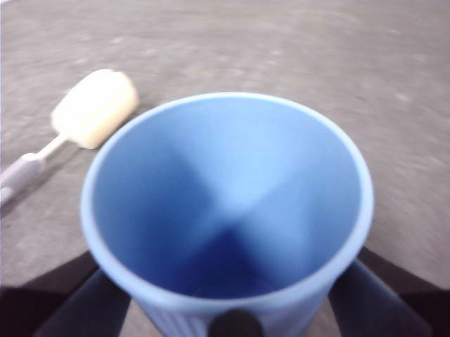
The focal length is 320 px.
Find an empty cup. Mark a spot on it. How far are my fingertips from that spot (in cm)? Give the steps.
Where the fingertips would meet: pixel (230, 228), depth ≈ 13.4 cm
Empty cup: pixel (225, 211), depth ≈ 14.1 cm
Ahead = object depth − fingertip depth = 14.1 − 13.4 = 0.7 cm
Right of the fingertips ≈ -0.2 cm
Down from the fingertips ≈ -0.6 cm
Distance = √(ahead² + right² + down²) = √(0.7² + (-0.2)² + (-0.6)²) = 0.9 cm
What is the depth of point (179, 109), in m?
0.106
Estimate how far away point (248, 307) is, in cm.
6.2
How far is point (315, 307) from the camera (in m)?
0.077
